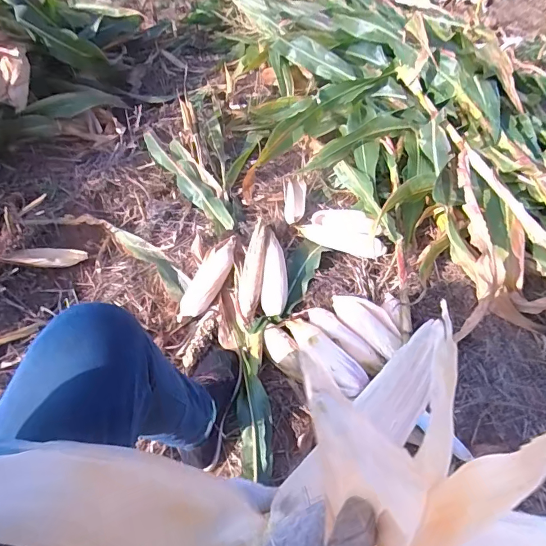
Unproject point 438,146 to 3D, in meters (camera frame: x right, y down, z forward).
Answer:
(0.493, -0.377, 1.303)

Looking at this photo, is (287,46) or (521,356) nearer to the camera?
(521,356)

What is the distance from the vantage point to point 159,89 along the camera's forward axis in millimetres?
2201

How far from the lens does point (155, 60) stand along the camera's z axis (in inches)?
86.68

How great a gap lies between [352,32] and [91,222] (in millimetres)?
1265

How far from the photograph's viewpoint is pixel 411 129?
4.657ft

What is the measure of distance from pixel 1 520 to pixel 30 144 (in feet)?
5.760

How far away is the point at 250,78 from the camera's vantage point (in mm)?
1821

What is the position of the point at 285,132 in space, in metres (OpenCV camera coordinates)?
(0.041, -0.478, 1.487)

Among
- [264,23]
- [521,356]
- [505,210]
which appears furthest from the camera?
[264,23]

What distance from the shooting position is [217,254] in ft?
3.714

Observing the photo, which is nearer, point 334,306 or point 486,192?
point 334,306

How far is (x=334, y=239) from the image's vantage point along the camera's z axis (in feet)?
4.019

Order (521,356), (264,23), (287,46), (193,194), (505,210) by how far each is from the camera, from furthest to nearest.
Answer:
(264,23) → (287,46) → (193,194) → (505,210) → (521,356)

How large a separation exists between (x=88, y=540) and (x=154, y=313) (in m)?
0.892

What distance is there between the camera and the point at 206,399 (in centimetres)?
79.4

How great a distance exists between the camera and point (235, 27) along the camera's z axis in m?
2.495

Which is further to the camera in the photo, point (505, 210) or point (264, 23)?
point (264, 23)

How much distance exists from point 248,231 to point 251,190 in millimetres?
226

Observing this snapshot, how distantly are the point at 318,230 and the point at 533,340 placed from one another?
593mm

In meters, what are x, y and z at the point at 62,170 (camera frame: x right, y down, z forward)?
(-0.735, -0.358, 1.529)

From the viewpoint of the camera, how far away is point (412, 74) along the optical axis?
1.530m

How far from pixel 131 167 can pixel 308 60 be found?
0.828 meters
